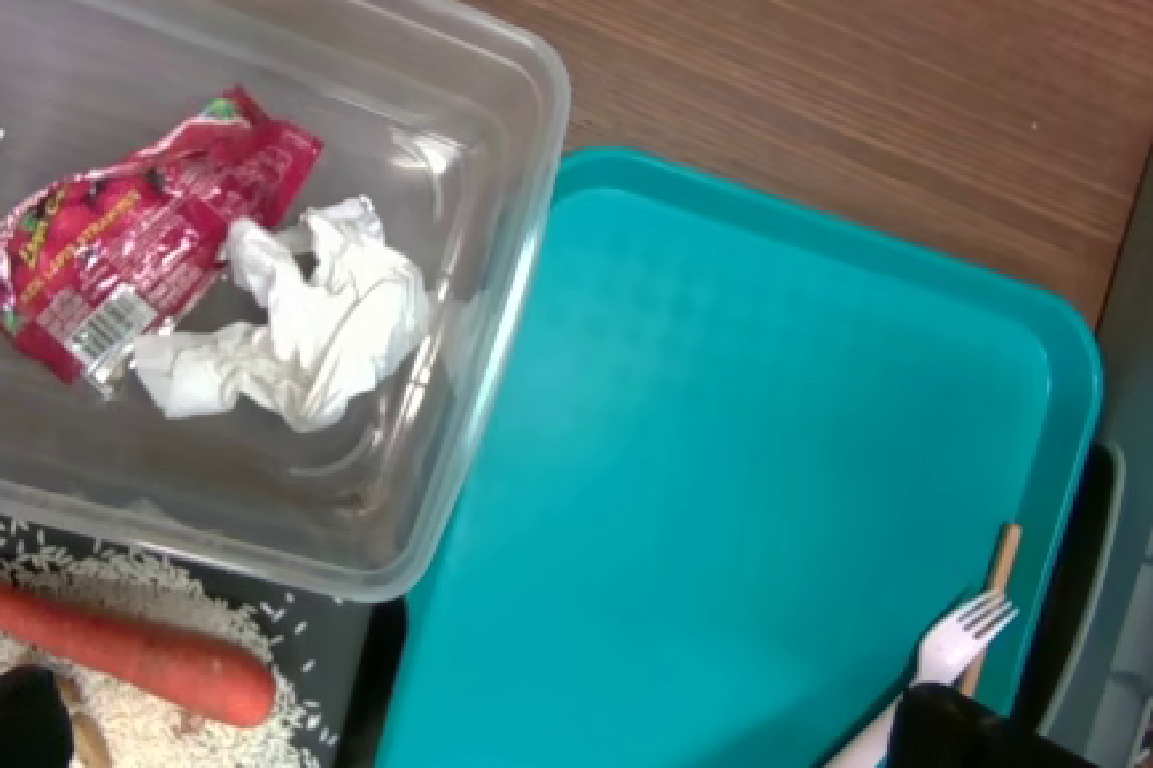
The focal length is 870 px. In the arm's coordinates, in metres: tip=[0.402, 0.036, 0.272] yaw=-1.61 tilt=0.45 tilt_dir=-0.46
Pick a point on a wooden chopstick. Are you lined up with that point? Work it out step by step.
Wooden chopstick: pixel (1013, 527)
Spot straight below the gripper: (353, 455)
Offset right in the picture ~ 0.321 m
Offset up in the picture ~ -0.036 m
Picture right, in the arm's axes = (cos(yaw), sin(yaw)) = (cos(-1.61), sin(-1.61)) = (-0.039, -0.999)
Picture up, in the arm's axes = (-sin(yaw), cos(yaw)) = (0.999, -0.039)
Move = offset right * picture right + offset up * picture up = 0.321 * (-0.039, -0.999) + (-0.036) * (0.999, -0.039) = (-0.048, -0.319) m
New position = tip + move = (0.402, 0.036) + (-0.048, -0.319) = (0.354, -0.283) m
Length of the move = sqrt((-0.048)**2 + (-0.319)**2) = 0.323 m
Lined up (within 0.02 m)? 0.323 >= 0.02, so no
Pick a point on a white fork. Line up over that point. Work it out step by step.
White fork: pixel (971, 628)
Spot straight below the gripper: (353, 455)
Offset right in the picture ~ 0.299 m
Offset up in the picture ~ -0.085 m
Picture right, in the arm's axes = (cos(yaw), sin(yaw)) = (cos(-1.61), sin(-1.61)) = (-0.039, -0.999)
Picture up, in the arm's axes = (-sin(yaw), cos(yaw)) = (0.999, -0.039)
Move = offset right * picture right + offset up * picture up = 0.299 * (-0.039, -0.999) + (-0.085) * (0.999, -0.039) = (-0.097, -0.295) m
New position = tip + move = (0.402, 0.036) + (-0.097, -0.295) = (0.305, -0.259) m
Length of the move = sqrt((-0.097)**2 + (-0.295)**2) = 0.311 m
Lined up already (within 0.02 m)? 0.311 >= 0.02, so no
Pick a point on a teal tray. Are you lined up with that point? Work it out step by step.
Teal tray: pixel (800, 397)
Spot straight below the gripper: (353, 455)
Offset right in the picture ~ 0.206 m
Offset up in the picture ~ 0.026 m
Picture right, in the arm's axes = (cos(yaw), sin(yaw)) = (cos(-1.61), sin(-1.61)) = (-0.039, -0.999)
Picture up, in the arm's axes = (-sin(yaw), cos(yaw)) = (0.999, -0.039)
Move = offset right * picture right + offset up * picture up = 0.206 * (-0.039, -0.999) + 0.026 * (0.999, -0.039) = (0.018, -0.207) m
New position = tip + move = (0.402, 0.036) + (0.018, -0.207) = (0.420, -0.171) m
Length of the move = sqrt(0.018**2 + (-0.207)**2) = 0.208 m
Lined up (within 0.02 m)? 0.208 >= 0.02, so no
